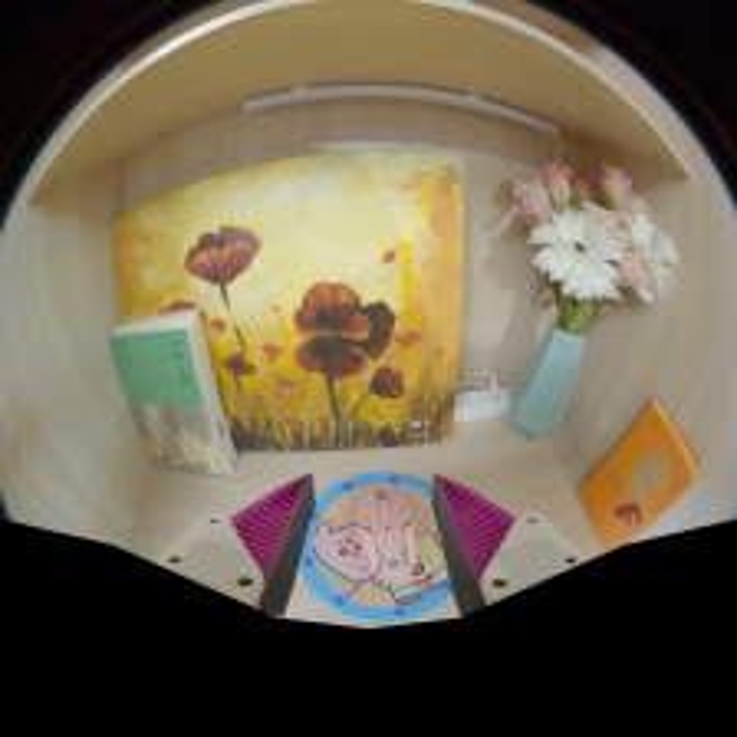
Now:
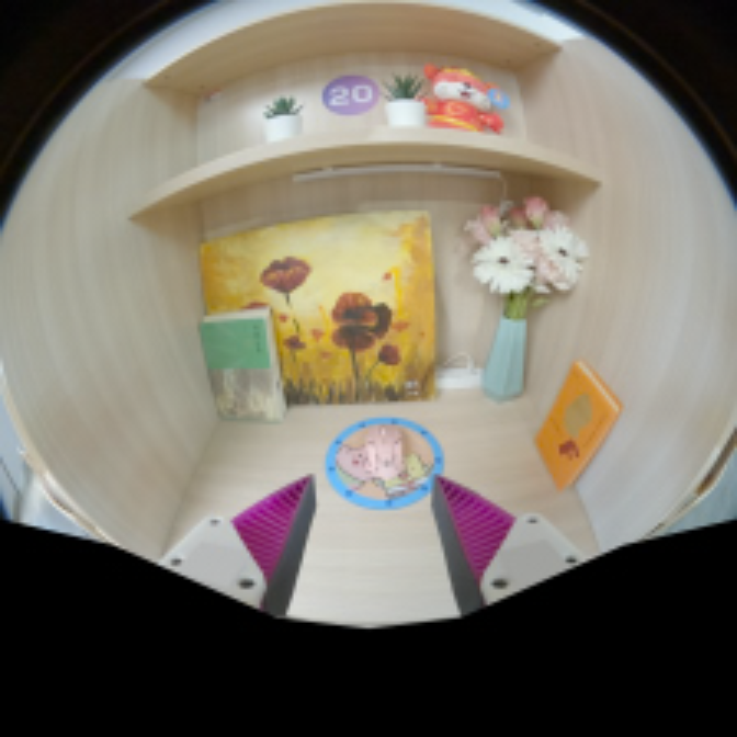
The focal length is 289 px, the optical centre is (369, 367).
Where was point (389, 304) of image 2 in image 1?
[392, 303]
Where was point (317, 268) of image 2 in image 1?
[271, 242]
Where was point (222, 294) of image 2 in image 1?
[136, 291]
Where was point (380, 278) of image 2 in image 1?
[377, 259]
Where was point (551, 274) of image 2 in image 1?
[643, 277]
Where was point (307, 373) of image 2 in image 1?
[261, 409]
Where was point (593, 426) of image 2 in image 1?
[666, 490]
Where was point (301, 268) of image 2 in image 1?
[245, 243]
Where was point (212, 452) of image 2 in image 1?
[147, 516]
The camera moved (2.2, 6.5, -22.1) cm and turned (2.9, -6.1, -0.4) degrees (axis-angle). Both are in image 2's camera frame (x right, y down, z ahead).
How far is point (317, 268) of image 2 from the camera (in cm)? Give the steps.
In image 1: (271, 242)
Lens distortion: too large to triangulate
Depth ≈ 53.1 cm
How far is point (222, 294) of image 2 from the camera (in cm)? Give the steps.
In image 1: (136, 291)
Lens distortion: too large to triangulate
Depth ≈ 56.2 cm
